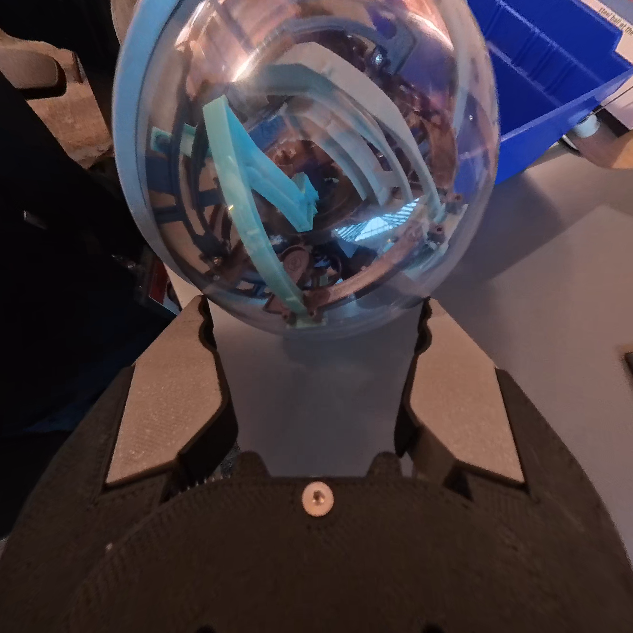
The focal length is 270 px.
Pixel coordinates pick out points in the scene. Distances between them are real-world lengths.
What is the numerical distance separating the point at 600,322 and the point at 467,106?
0.279 metres

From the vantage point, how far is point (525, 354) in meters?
0.234

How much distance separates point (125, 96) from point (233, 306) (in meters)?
0.076

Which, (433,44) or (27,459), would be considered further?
(27,459)

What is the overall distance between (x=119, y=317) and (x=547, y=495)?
16.08 inches

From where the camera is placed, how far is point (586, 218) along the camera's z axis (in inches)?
11.22

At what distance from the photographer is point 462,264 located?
258mm

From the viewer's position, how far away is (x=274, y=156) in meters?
0.089

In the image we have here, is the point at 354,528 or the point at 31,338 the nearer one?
the point at 354,528

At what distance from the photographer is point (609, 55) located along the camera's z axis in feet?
0.719

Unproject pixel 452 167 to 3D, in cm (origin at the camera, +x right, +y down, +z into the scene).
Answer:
(4.6, -5.1, 9.1)

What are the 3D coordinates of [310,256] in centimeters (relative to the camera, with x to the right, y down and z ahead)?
(-0.2, -2.2, 9.8)

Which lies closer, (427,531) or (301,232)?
(427,531)

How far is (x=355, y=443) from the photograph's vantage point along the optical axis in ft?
0.667

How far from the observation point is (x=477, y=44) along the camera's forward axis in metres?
0.089

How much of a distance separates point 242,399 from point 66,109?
1843 millimetres

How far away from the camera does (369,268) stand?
9.9cm

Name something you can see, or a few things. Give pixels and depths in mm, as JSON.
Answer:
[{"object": "grey table", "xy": [513, 274], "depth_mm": 258}, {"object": "sphere", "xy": [378, 59], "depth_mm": 84}]
